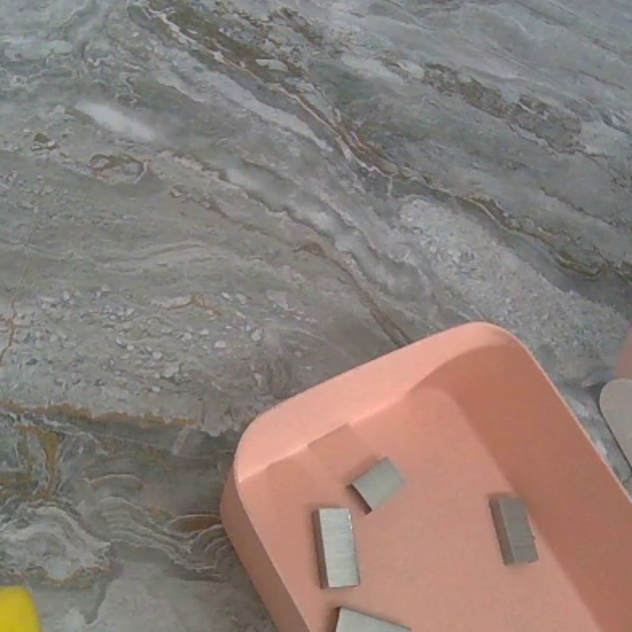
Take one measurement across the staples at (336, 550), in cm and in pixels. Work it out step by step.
Actual span ≈ 2.6 cm
Opposite edges: (331, 508), (341, 587)
Span in pixels = √((341 - 331)² + (587 - 508)²) = 80 px
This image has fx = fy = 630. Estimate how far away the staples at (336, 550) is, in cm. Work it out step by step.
Depth = focal length × actual span / span in pixels = 630 × 2.6 / 80 = 20.5 cm
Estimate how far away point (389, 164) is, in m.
0.324
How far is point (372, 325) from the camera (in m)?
0.274
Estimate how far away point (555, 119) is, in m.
0.408
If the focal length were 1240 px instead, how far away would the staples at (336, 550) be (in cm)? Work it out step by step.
Depth = focal length × actual span / span in pixels = 1240 × 2.6 / 80 = 40.3 cm
